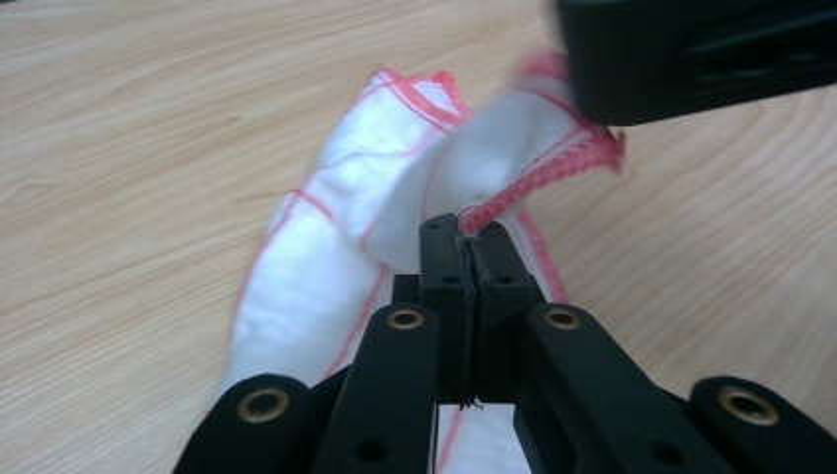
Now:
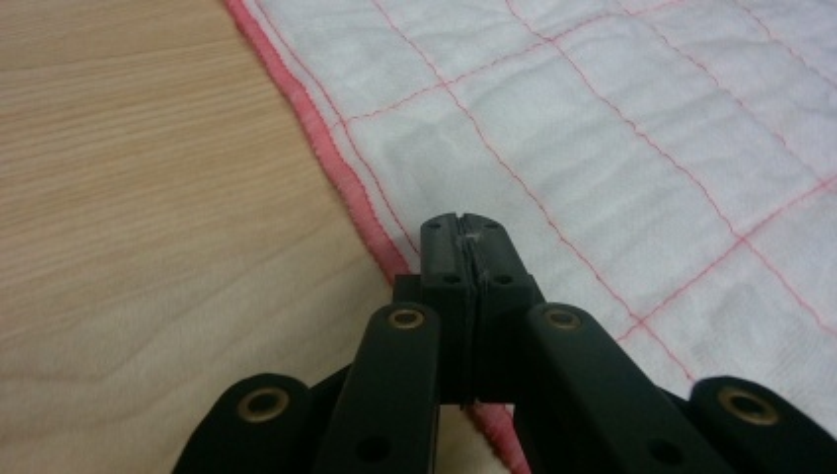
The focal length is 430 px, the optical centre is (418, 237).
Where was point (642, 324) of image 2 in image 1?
out of view
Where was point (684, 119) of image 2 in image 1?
hidden
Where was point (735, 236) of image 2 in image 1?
out of view
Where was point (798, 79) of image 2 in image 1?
hidden
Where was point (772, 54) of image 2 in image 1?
hidden
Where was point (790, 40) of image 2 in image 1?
hidden
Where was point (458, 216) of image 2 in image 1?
moved
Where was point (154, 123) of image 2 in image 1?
out of view
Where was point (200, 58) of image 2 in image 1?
out of view
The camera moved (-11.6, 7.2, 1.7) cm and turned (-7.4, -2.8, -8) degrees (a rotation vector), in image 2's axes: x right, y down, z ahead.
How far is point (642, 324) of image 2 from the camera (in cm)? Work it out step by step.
Same point in image 1: out of view, so can't triangulate
Depth ~ 11.4 cm
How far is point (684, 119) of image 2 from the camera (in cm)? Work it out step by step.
Same point in image 1: hidden, so can't triangulate
Depth ~ 15.1 cm
